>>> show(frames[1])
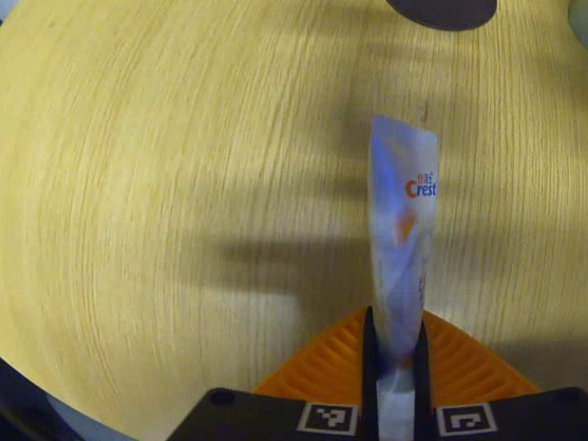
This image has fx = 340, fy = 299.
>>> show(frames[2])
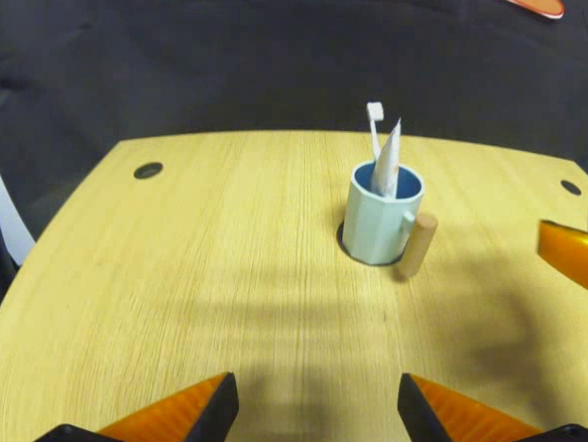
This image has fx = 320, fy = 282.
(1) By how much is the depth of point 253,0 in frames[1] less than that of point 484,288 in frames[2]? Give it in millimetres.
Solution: 114 mm.
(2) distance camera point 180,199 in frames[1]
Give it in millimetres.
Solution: Roughly 210 mm.
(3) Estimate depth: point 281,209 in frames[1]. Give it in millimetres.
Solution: Roughly 201 mm.
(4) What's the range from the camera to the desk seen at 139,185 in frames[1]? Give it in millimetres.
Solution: Roughly 215 mm.
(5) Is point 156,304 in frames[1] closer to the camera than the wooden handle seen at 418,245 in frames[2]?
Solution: Yes.
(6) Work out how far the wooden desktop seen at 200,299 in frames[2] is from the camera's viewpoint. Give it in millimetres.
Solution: Roughly 332 mm.
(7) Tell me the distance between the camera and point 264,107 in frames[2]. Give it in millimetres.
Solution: Roughly 569 mm.
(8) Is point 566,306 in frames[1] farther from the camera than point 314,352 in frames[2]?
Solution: No.
